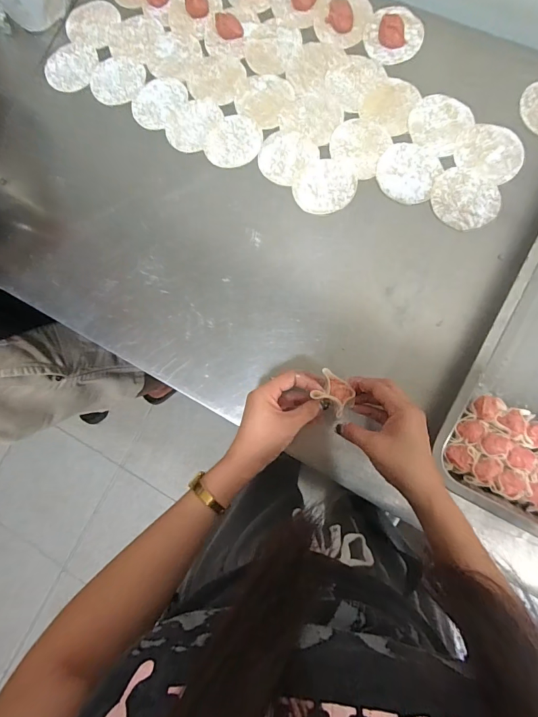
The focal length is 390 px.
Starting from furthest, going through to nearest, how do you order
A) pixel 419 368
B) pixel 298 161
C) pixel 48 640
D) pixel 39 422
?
1. pixel 39 422
2. pixel 298 161
3. pixel 419 368
4. pixel 48 640

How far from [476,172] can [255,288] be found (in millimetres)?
311

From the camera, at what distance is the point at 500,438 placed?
1.369 ft

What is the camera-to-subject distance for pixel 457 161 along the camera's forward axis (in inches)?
19.20

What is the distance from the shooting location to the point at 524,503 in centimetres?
42.3

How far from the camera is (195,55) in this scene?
55.0 cm

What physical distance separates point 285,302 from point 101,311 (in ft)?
0.844

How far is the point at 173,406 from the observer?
4.194 feet

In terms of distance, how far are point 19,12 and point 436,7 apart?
58.3 cm

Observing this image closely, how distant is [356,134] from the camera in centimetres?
50.9

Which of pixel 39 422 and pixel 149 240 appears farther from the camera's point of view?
pixel 39 422

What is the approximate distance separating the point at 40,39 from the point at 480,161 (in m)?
0.665

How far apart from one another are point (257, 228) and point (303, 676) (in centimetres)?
46.7

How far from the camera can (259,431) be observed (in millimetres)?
392

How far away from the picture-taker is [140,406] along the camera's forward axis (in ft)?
4.373

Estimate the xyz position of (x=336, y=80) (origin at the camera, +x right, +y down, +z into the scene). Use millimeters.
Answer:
(91, -375, 520)

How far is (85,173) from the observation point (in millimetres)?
565

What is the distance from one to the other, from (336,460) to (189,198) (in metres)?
0.401

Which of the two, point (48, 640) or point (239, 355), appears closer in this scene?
point (48, 640)

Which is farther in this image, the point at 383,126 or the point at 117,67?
the point at 117,67

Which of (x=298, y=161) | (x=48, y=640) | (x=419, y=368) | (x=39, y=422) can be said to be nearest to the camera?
(x=48, y=640)

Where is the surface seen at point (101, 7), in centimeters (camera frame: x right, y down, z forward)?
(-24.7, -51.9, 57.0)

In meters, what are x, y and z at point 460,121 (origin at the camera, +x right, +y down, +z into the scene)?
(0.245, -0.303, 0.494)
